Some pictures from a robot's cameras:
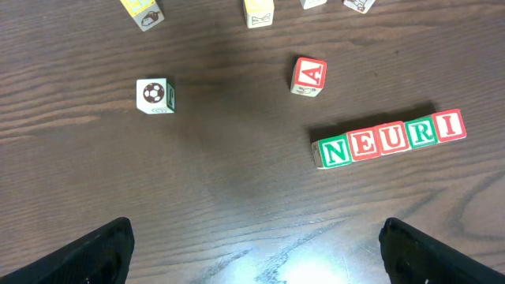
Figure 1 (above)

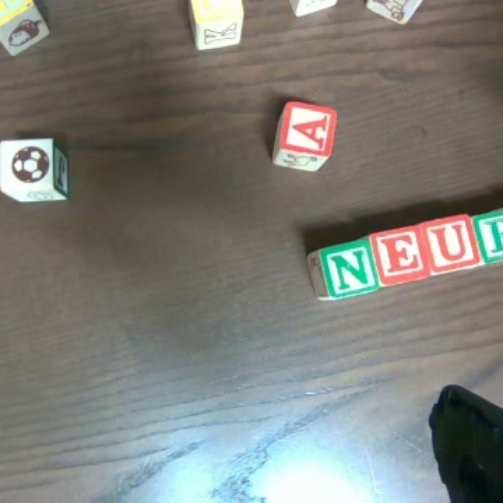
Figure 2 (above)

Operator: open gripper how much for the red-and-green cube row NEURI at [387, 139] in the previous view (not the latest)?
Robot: approximately 1.2 inches
